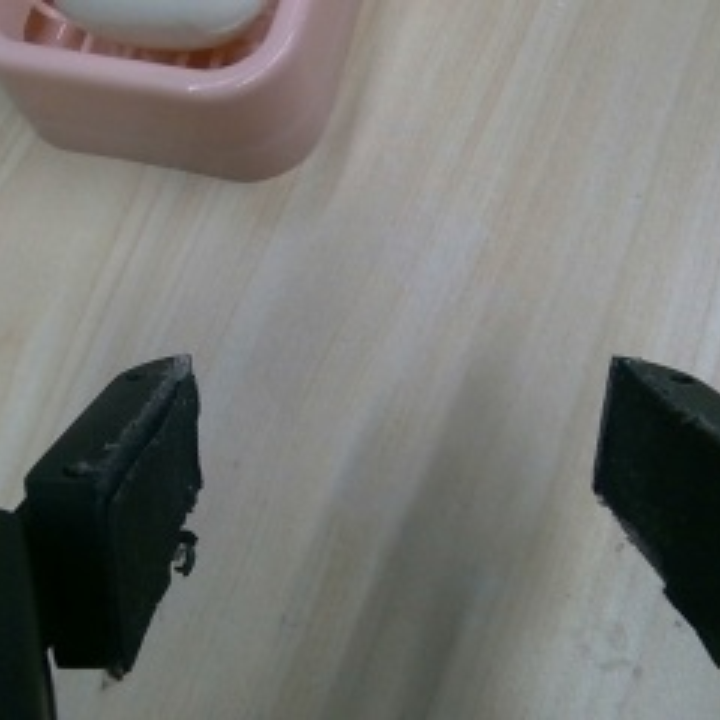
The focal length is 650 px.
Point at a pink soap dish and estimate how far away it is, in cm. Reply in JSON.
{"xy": [217, 112], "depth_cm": 14.4}
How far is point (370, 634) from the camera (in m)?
0.142
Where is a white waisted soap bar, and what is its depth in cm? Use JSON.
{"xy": [181, 34], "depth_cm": 14.1}
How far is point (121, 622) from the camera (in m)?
0.070
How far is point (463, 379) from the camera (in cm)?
15.2
